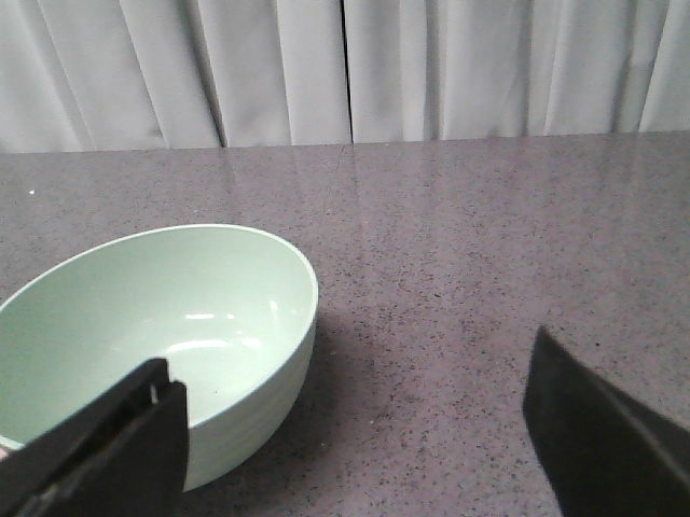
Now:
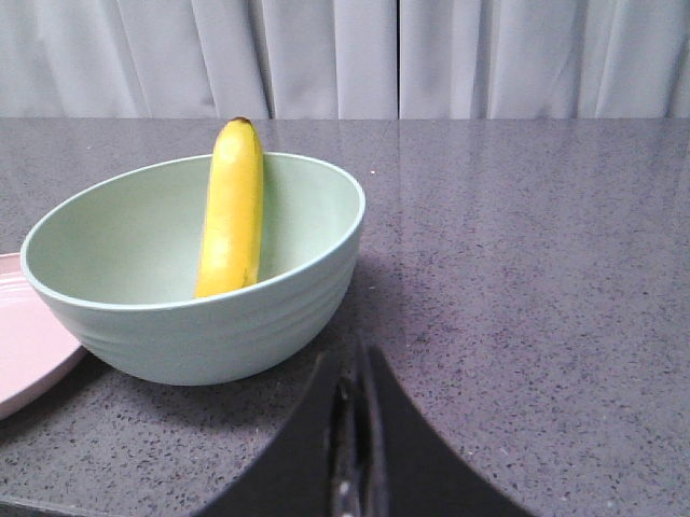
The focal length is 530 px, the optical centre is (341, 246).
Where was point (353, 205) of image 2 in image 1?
[306, 294]
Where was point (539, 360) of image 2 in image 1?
[499, 431]
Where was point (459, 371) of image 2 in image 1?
[423, 449]
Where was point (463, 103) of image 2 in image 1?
[415, 123]
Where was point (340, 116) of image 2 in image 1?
[293, 142]
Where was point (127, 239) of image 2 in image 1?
[75, 329]
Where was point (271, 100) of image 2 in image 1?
[221, 128]
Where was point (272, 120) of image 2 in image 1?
[224, 148]
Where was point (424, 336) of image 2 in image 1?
[386, 410]
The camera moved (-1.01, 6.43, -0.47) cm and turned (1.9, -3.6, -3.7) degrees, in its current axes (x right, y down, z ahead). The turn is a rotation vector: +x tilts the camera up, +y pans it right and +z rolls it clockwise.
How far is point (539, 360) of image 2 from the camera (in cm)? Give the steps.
Match in image 1: (499, 431)
Lens distortion: small
Without the rotation = (499, 431) rotated by (-1.9, 3.6, 3.7) degrees = (525, 466)
Disparity in y = 466 - 360 = 106 px
Pixels from centre = 466 - 246 = 220 px
Depth = (focal length * move down - pixels from centre * move ahead) / disparity = (530 * 6.43 - 220 * (-0.47)) / 106 = (3407.9 - (-103.4)) / 106 = 3511.3 / 106 = 33.1 cm
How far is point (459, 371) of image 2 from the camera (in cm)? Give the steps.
Match in image 1: (423, 449)
Lens distortion: small
Without the rotation = (423, 449) rotated by (-1.9, 3.6, 3.7) degrees = (445, 478)
Disparity in y = 478 - 371 = 107 px
Pixels from centre = 478 - 246 = 232 px
Depth = (focal length * move down - pixels from centre * move ahead) / disparity = (530 * 6.43 - 232 * (-0.47)) / 107 = (3407.9 - (-109.04)) / 107 = 3516.94 / 107 = 32.9 cm
